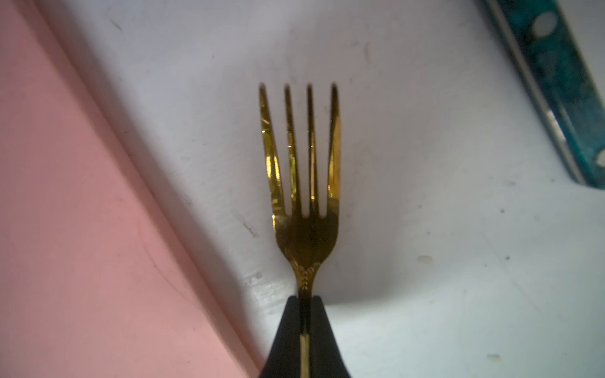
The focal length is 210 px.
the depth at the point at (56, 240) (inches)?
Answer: Approx. 4.0 inches
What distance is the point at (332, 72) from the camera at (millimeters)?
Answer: Approx. 79 millimeters
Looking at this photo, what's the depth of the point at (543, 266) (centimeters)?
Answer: Approx. 8.8 centimeters
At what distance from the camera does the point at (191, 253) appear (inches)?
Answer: Approx. 3.9 inches
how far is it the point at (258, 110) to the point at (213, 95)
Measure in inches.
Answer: Approx. 0.7 inches
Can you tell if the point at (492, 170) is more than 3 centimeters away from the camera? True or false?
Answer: True
